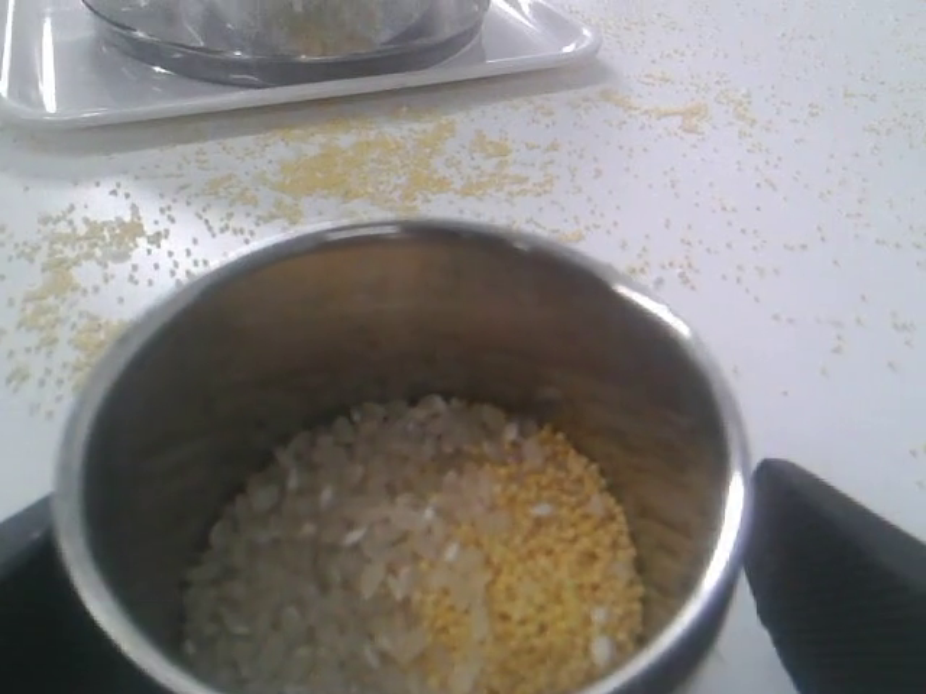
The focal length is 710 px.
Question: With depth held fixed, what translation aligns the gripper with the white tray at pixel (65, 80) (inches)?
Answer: 6.2 left, 2.3 up

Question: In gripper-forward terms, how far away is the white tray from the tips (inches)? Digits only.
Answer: 8.2

